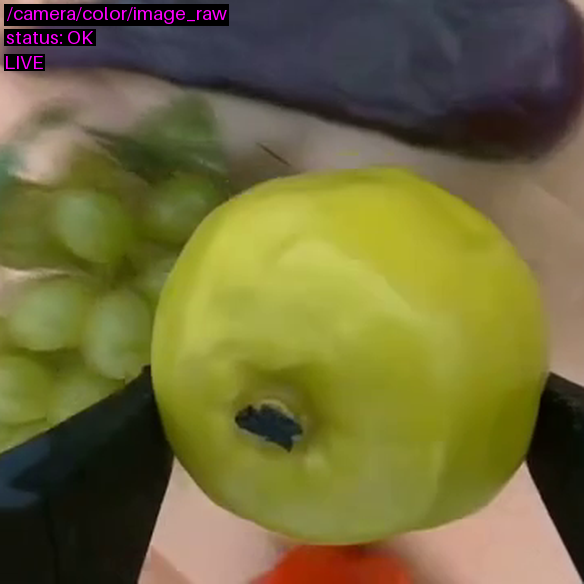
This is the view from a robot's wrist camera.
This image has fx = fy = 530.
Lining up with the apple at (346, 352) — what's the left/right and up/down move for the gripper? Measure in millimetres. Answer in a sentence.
The in-plane displacement between the gripper axis and the apple at (346, 352) amounts to 4mm to the left and 22mm up.

